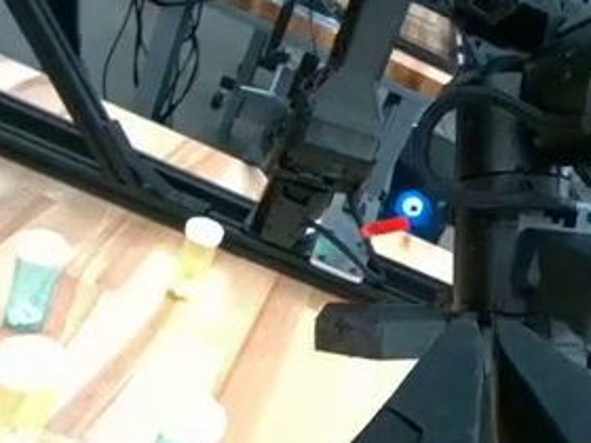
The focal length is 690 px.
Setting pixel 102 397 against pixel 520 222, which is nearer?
pixel 520 222

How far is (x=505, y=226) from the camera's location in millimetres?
288

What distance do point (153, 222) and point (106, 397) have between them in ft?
0.691

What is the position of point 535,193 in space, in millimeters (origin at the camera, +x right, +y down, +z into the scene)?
(103, -13, 285)

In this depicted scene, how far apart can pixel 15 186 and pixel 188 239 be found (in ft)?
0.560

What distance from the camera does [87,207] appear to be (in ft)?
2.010

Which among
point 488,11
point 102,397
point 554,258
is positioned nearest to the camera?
point 554,258

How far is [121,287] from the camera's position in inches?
21.23

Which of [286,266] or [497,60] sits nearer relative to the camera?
[497,60]

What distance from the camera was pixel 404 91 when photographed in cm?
139.3

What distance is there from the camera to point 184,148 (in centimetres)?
77.0

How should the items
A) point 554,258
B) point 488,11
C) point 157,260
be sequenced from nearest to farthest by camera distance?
1. point 554,258
2. point 488,11
3. point 157,260

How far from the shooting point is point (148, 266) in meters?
0.570

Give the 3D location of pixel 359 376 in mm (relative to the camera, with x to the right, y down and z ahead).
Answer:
(51, 121, 537)

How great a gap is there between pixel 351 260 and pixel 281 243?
0.210 ft

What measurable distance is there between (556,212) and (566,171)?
0.019 m

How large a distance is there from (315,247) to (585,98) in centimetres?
40.5

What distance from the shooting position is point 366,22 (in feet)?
1.752

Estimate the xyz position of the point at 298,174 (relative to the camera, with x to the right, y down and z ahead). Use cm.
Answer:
(0.5, -4.0, 59.8)

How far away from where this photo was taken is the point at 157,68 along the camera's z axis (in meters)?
1.677

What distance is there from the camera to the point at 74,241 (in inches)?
22.43

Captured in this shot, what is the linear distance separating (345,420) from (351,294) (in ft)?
0.498
